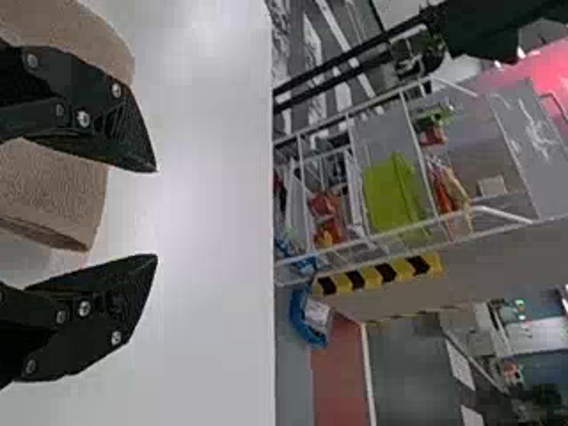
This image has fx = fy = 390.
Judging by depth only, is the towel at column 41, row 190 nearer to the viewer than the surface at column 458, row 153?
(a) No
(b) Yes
(b) Yes
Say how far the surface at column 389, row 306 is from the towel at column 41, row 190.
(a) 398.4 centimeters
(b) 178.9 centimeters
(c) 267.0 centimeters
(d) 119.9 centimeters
(c) 267.0 centimeters
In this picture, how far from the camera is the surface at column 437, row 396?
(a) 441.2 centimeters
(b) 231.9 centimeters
(a) 441.2 centimeters
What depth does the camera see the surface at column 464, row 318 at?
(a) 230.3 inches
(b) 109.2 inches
(a) 230.3 inches
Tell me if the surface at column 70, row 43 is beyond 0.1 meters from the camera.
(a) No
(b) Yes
(b) Yes
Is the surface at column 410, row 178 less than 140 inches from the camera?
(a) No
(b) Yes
(b) Yes
